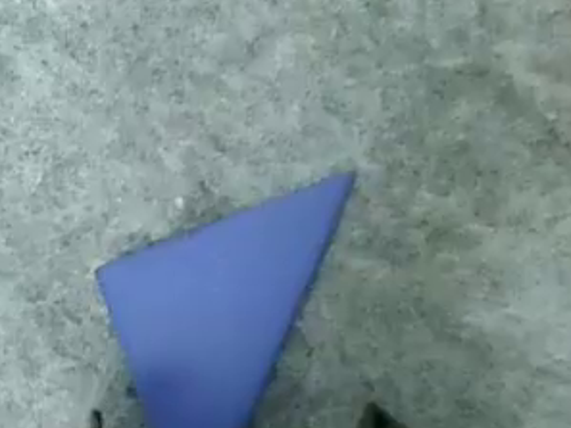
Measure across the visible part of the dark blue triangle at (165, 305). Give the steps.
Actual size ≈ 2.9 cm
Edges: (97, 275), (280, 356)
Apparent size = √((280 - 97)² + (356 - 275)²) = 200 px
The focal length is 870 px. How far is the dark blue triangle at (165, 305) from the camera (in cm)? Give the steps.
Depth = focal length · actual size / apparent size = 870 · 2.9 / 200 = 12.6 cm
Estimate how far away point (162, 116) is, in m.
0.14
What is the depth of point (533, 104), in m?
0.14
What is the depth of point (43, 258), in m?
0.14
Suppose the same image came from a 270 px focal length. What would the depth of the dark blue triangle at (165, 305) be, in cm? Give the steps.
Depth = focal length · actual size / apparent size = 270 · 2.9 / 200 = 3.9 cm
